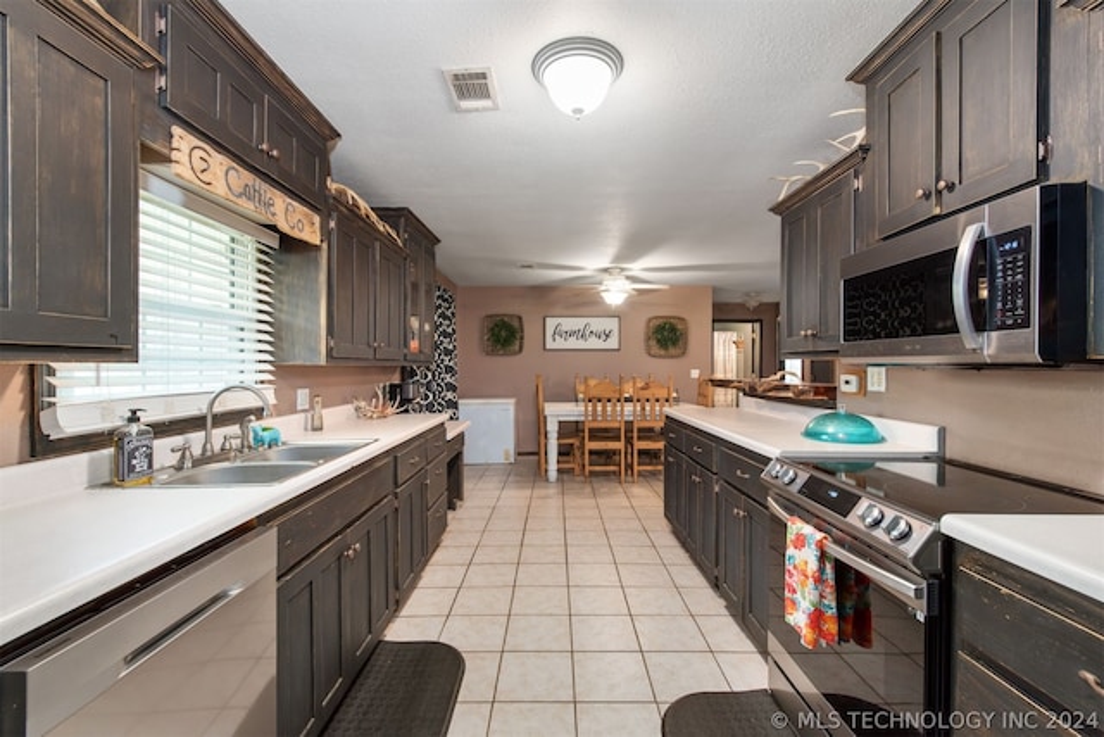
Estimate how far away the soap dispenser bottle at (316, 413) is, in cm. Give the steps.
Edges: (316, 394), (316, 432)
Actual span ≈ 20.6 cm
Apparent span = 432 − 394 = 38 px
Focal length ≈ 480 px
Distance = focal length × actual span / apparent span = 480 × 20.6 / 38 = 260.2 cm
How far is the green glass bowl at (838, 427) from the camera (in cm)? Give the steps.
Edges: (802, 431), (884, 438)
Actual span ≈ 36.6 cm
Apparent span = √((884 − 802)² + (438 − 431)²) = 82 px
Distance = focal length × actual span / apparent span = 480 × 36.6 / 82 = 214.2 cm
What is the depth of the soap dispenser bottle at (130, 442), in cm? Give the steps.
Edges: (134, 408), (132, 486)
Actual span ≈ 22.5 cm
Apparent span = √((134 − 132)² + (486 − 408)²) = 78 px
Distance = focal length × actual span / apparent span = 480 × 22.5 / 78 = 138.5 cm
